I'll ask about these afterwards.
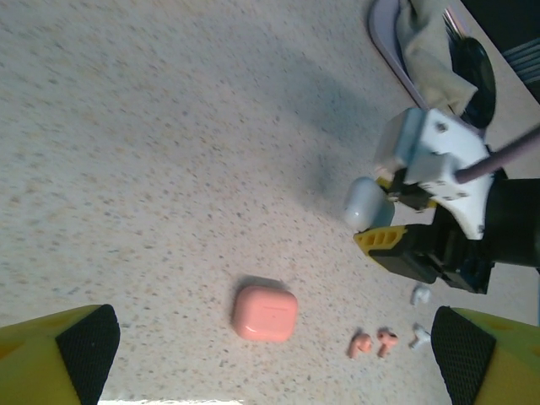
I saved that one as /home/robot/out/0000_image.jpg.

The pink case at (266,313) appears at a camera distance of 0.274 m.
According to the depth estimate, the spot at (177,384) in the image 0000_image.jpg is 0.248 m from the camera.
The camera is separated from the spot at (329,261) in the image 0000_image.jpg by 0.348 m.
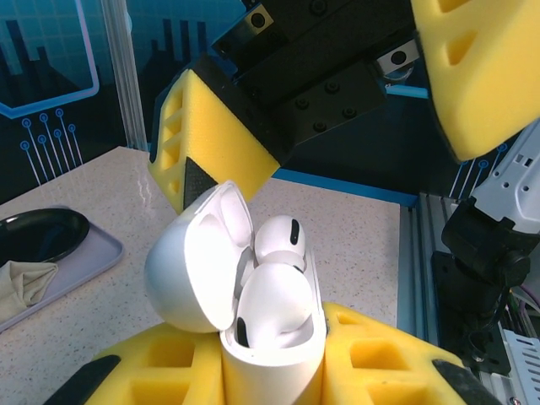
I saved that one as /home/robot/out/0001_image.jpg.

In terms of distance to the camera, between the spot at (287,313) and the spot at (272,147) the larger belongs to the spot at (272,147).
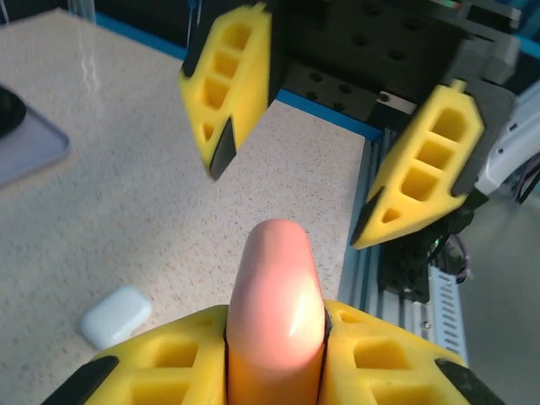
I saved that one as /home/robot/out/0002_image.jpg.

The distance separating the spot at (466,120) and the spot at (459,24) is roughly 0.035 m.
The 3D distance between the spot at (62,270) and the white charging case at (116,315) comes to 0.087 m.
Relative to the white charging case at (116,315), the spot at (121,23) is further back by 0.442 m.
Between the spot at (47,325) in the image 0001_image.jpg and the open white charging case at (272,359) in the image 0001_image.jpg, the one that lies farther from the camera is the spot at (47,325) in the image 0001_image.jpg.
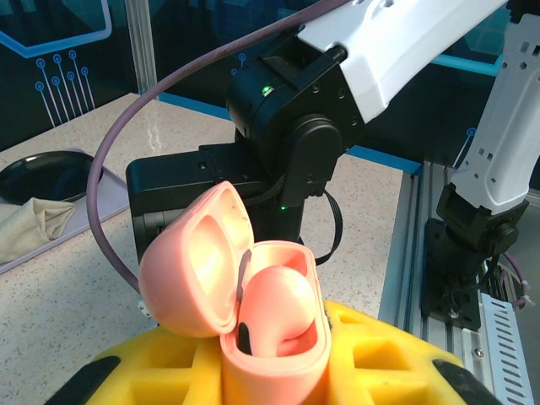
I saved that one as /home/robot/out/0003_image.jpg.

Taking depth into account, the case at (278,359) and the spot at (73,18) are 0.826 m apart.
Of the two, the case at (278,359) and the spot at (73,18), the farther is the spot at (73,18).
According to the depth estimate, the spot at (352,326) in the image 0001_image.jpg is 0.079 m from the camera.
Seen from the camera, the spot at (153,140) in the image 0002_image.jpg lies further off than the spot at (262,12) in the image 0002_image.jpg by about 0.378 m.
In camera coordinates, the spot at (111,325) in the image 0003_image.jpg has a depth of 0.368 m.
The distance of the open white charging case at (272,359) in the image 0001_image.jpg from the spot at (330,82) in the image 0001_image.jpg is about 0.113 m.
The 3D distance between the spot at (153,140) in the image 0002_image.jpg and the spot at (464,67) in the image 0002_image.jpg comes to 0.462 m.
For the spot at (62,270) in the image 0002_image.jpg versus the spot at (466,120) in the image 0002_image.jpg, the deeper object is the spot at (62,270) in the image 0002_image.jpg.
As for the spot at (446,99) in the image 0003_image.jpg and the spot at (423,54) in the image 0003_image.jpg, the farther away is the spot at (446,99) in the image 0003_image.jpg.
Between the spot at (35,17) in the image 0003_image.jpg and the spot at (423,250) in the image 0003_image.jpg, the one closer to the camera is the spot at (423,250) in the image 0003_image.jpg.
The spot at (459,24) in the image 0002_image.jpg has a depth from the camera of 0.115 m.
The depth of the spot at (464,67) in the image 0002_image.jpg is 0.111 m.
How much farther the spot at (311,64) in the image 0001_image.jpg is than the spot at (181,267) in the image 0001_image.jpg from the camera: 0.075 m.
